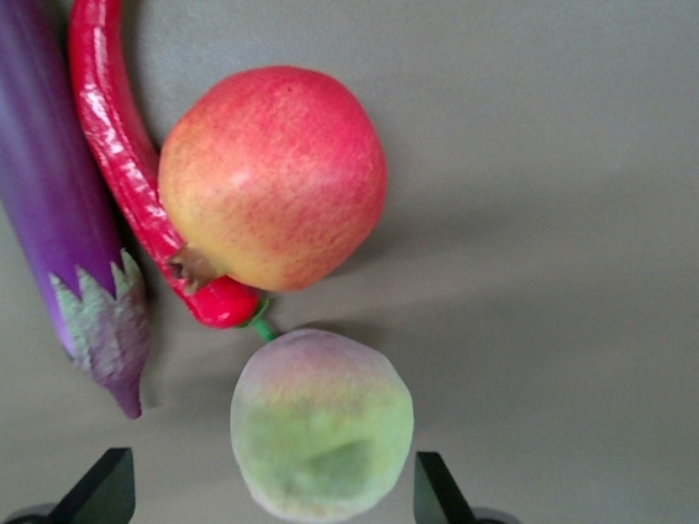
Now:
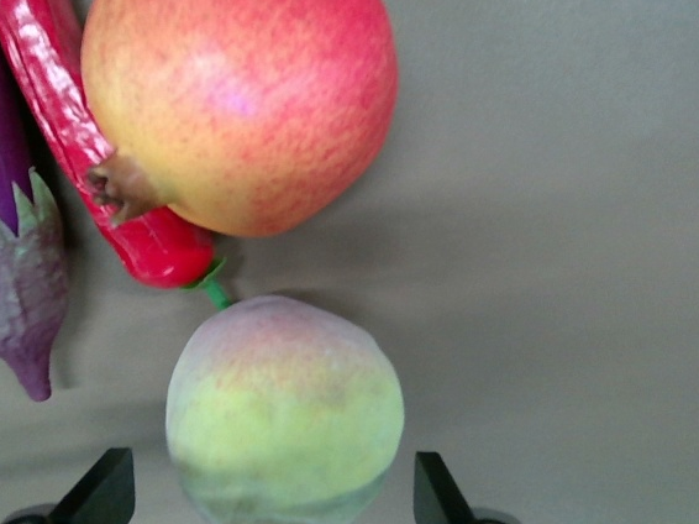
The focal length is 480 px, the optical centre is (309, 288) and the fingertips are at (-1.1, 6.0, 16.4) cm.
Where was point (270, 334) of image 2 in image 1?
[303, 364]
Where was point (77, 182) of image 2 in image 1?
[155, 257]
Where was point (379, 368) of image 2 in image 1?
[390, 385]
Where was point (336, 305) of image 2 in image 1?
[359, 331]
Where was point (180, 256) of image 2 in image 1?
[234, 304]
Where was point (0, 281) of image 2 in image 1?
[106, 333]
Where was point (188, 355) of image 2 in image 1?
[244, 381]
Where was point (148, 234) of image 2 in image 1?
[209, 291]
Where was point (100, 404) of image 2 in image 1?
[178, 418]
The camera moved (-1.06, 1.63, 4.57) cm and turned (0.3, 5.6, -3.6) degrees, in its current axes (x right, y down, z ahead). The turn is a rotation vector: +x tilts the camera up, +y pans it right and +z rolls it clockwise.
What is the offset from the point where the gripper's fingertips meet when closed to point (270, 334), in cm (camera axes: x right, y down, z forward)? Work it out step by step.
Match in image 1: (303, 364)
Lens distortion: small
Corrected for the turn = (303, 364) rotated by (-0.3, -5.6, 3.6) degrees = (251, 365)
Shift in y = 365 − 334 = 31 px
Pixels from centre = 365 − 288 = 77 px
Depth = (focal length × move down − pixels from centre × move ahead) ÷ shift = (480 × 1.63 − 77 × 4.57) ÷ 31 = (782.4 − 351.89) ÷ 31 = 430.51 ÷ 31 = 13.9 cm
Right of the camera = (x − centre x) × depth ÷ focal length = (270 − 309) × 13.9 ÷ 480 = -1.1 cm
Down from the camera = (y − centre y) × depth ÷ focal length = (334 − 288) × 13.9 ÷ 480 = 1.3 cm
Offset = (right, down, depth) − fingertips = (-1.1, 1.3, 13.9) − (-1.1, 6.0, 16.4) = (0.0, -4.7, -2.5) cm
Would closing now pinch that exact spot? no
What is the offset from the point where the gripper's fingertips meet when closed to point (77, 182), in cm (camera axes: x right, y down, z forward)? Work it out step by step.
Match in image 1: (155, 257)
Lens distortion: small
Corrected for the turn = (155, 257) rotated by (-0.3, -5.6, 3.6) degrees = (104, 247)
Shift in y = 247 − 182 = 65 px
Pixels from centre = 247 − 288 = -41 px
Depth = (focal length × move down − pixels from centre × move ahead) ÷ shift = (480 × 1.63 − (-41) × 4.57) ÷ 65 = (782.4 − (-187.37)) ÷ 65 = 969.77 ÷ 65 = 14.9 cm
Right of the camera = (x − centre x) × depth ÷ focal length = (77 − 309) × 14.9 ÷ 480 = -7.2 cm
Down from the camera = (y − centre y) × depth ÷ focal length = (182 − 288) × 14.9 ÷ 480 = -3.3 cm
Offset = (right, down, depth) − fingertips = (-7.2, -3.3, 14.9) − (-1.1, 6.0, 16.4) = (-6.1, -9.3, -1.5) cm
Would closing now pinch that exact spot? no
